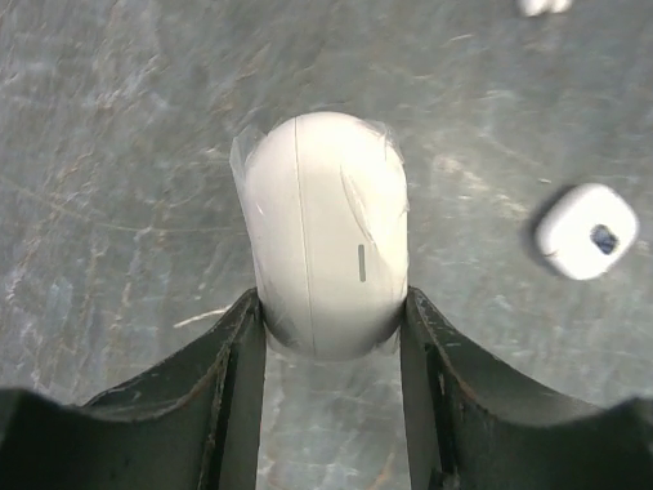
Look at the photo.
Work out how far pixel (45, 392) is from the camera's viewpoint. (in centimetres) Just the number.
29.6
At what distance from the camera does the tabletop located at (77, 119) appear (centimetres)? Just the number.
28.7
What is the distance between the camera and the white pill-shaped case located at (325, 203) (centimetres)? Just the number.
11.7
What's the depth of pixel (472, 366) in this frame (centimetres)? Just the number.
9.0
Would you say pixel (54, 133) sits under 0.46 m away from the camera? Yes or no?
yes
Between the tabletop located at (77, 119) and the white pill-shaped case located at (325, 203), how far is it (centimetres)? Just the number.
22.8
